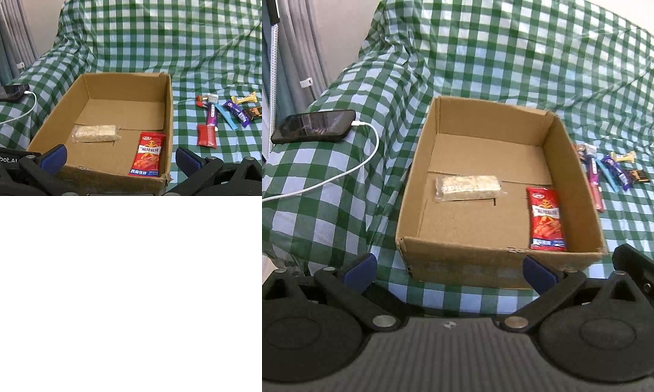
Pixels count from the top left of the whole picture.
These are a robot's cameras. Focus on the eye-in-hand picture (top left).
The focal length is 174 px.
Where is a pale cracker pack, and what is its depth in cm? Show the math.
Location: (95, 133)
Opposite edges: (71, 134), (118, 134)
Size in the image = 118 − 71 = 47 px
Physical size ≈ 12.2 cm
Distance = focal length × physical size / size in the image = 174 × 12.2 / 47 = 45.2 cm
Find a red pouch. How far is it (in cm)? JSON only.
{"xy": [206, 136], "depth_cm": 41.5}
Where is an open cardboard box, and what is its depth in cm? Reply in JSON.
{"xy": [169, 118], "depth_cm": 33.9}
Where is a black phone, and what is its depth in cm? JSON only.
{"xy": [7, 93], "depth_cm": 42.9}
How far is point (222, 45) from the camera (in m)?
0.57
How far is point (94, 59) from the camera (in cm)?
74.0
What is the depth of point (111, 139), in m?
0.42
